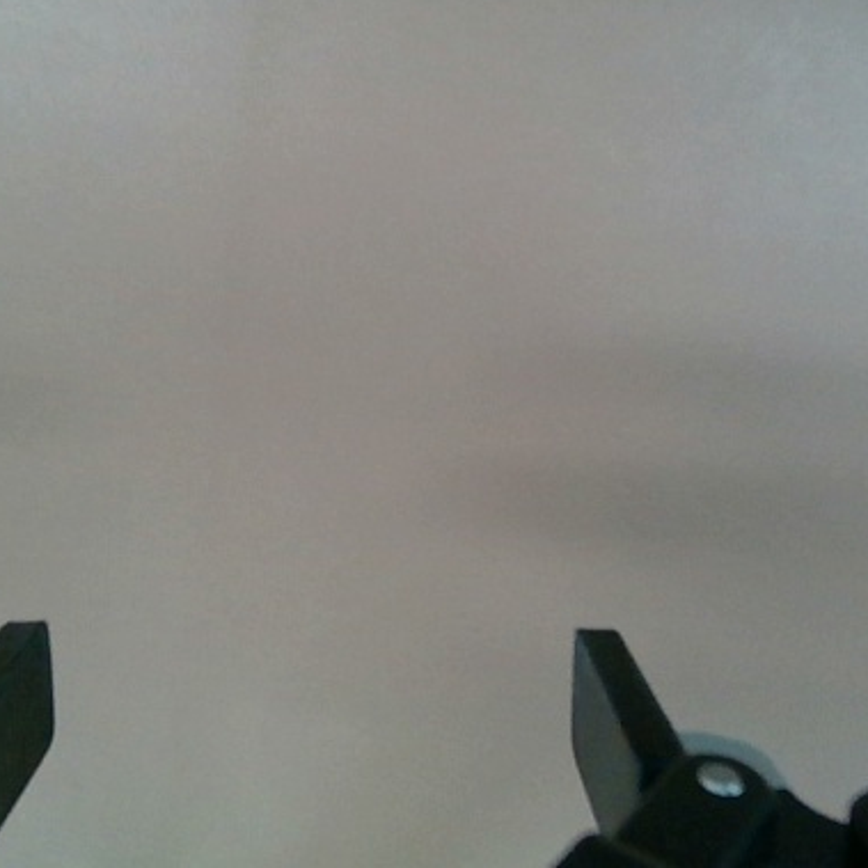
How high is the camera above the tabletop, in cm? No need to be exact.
51
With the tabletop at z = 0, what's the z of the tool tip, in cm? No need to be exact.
37
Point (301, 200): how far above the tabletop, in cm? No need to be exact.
0
